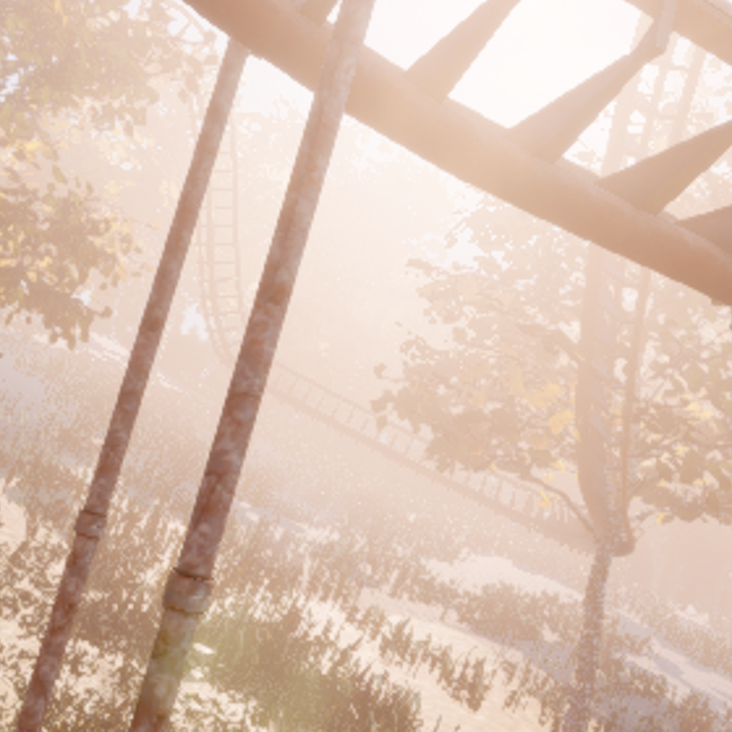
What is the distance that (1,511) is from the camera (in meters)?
25.0

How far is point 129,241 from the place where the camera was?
25648mm

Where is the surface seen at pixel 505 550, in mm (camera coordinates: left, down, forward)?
(-9223, 12295, 55091)

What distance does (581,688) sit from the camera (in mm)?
24447

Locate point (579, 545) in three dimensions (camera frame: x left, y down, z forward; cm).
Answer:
(-1009, 858, 3960)

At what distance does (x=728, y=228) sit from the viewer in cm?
638

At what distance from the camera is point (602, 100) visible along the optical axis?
5.23 metres

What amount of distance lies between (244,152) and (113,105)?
41.8 metres

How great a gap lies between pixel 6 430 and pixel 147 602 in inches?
501

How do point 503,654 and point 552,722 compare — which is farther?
point 503,654

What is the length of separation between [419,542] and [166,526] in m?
19.6

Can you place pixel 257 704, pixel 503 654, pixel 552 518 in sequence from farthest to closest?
pixel 552 518, pixel 503 654, pixel 257 704

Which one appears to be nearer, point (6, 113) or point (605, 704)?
point (6, 113)

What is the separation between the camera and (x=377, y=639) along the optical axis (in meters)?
27.1

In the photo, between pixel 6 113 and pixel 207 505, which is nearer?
pixel 207 505

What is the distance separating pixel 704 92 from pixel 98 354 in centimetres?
6196

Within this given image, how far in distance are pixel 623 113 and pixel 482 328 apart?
992 centimetres

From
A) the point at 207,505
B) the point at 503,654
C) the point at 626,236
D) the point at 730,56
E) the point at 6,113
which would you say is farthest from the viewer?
the point at 503,654

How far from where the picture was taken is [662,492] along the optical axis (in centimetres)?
2943

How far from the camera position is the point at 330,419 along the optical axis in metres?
45.5

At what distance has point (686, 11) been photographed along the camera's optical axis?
5.02 meters

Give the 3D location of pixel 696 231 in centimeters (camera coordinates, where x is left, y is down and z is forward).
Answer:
(-259, -104, 666)

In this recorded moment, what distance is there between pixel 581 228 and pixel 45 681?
4.65 metres
